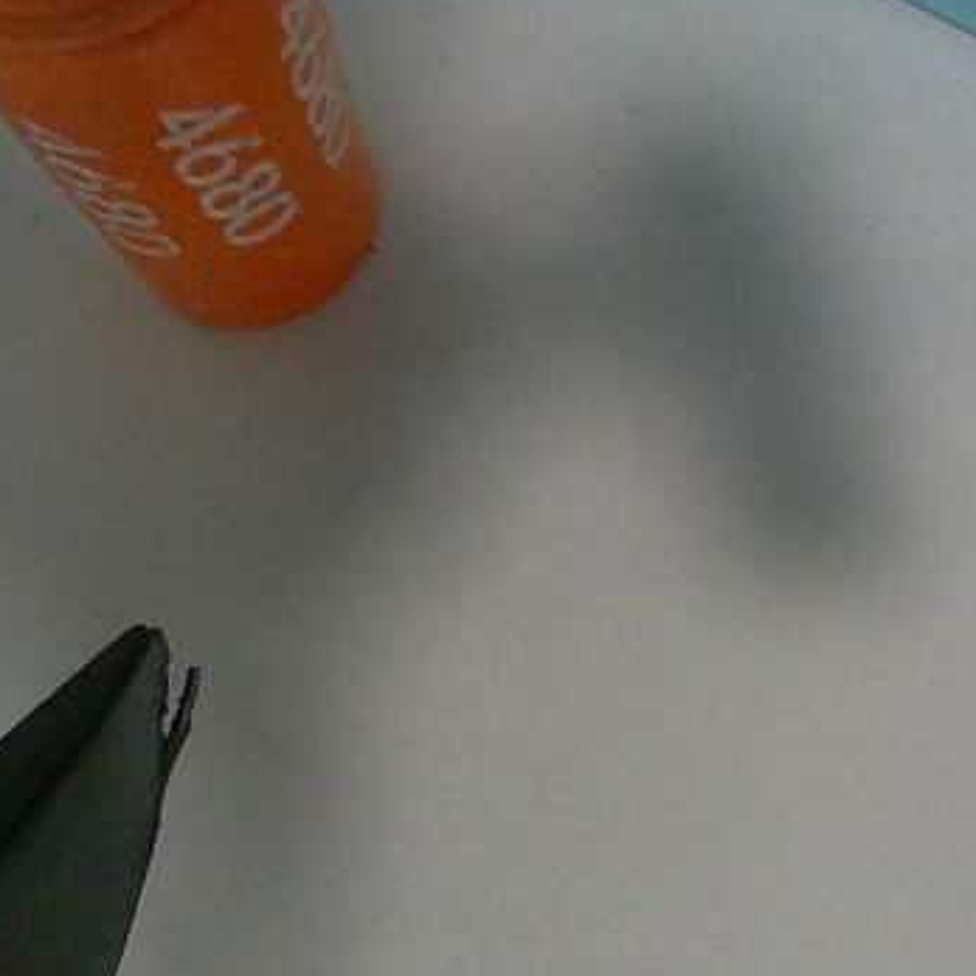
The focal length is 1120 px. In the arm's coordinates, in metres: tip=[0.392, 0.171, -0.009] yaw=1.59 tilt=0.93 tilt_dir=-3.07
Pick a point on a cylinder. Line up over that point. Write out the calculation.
Cylinder: at (130, 21)
Where the gripper would land: (566, 725)
Gap right in the picture ≈ -0.046 m
Gap up in the picture ≈ 0.063 m
Picture right, in the arm's axes = (cos(yaw), sin(yaw)) = (cos(1.59), sin(1.59)) = (-0.019, 1.000)
Picture up, in the arm's axes = (-sin(yaw), cos(yaw)) = (-1.000, -0.019)
Move = gap right × picture right + gap up × picture up = -0.046 × (-0.019, 1.000) + 0.063 × (-1.000, -0.019) = (-0.062, -0.047) m
New position = tip + move = (0.392, 0.171) + (-0.062, -0.047) = (0.330, 0.124) m
Distance to move = √((-0.062)² + (-0.047)²) = 0.078 m
Lined up before moving (within 0.02 m)? 0.078 ≥ 0.02, so no
